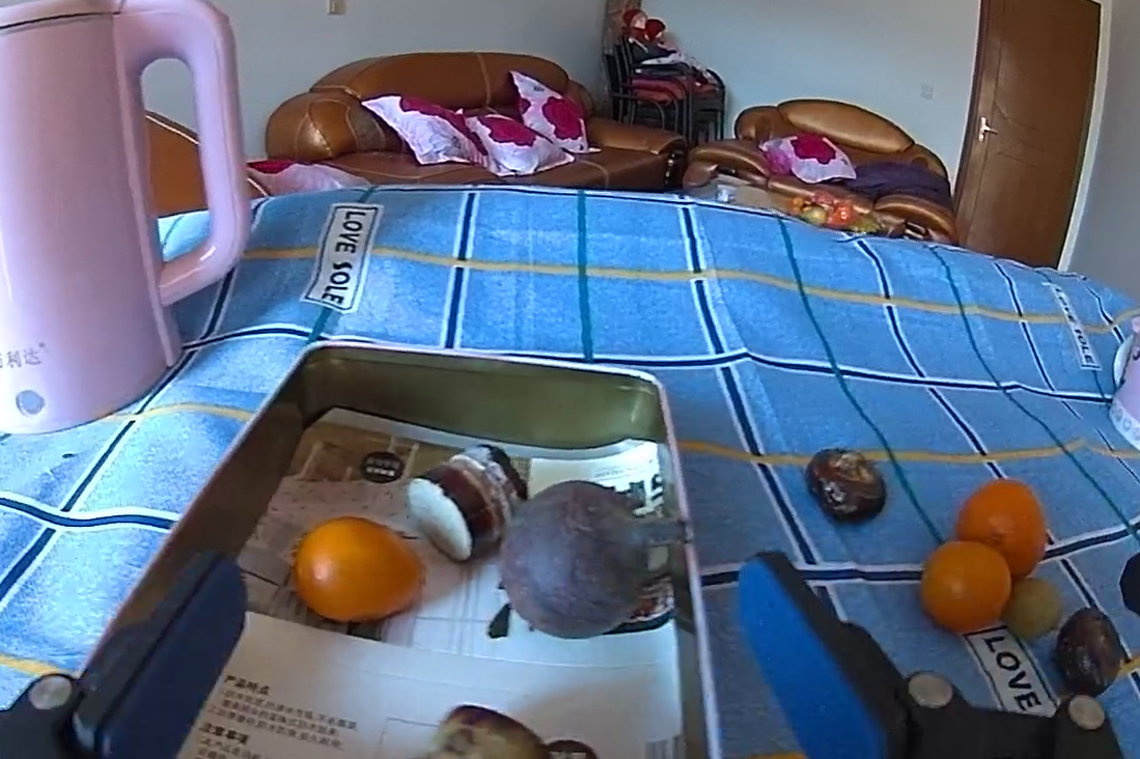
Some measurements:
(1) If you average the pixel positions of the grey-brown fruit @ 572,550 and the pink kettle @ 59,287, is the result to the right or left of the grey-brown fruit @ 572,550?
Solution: Left
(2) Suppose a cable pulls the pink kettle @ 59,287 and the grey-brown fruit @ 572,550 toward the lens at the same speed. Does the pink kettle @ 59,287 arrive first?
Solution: No
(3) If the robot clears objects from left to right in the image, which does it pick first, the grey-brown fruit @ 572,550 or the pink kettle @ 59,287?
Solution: The pink kettle
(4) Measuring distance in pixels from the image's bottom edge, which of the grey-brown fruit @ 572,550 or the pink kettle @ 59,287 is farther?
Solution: The pink kettle
